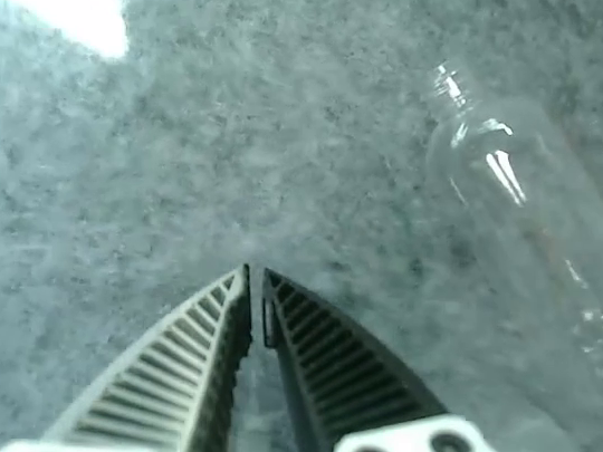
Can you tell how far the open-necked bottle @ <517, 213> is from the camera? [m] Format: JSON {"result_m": 0.165}
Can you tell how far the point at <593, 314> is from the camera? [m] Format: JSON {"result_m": 0.163}
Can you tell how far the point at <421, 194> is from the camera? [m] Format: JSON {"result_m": 0.160}
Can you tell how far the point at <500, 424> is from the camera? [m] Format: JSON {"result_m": 0.148}
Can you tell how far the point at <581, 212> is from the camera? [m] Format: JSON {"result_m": 0.169}
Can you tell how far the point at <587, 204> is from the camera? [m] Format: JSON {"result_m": 0.170}
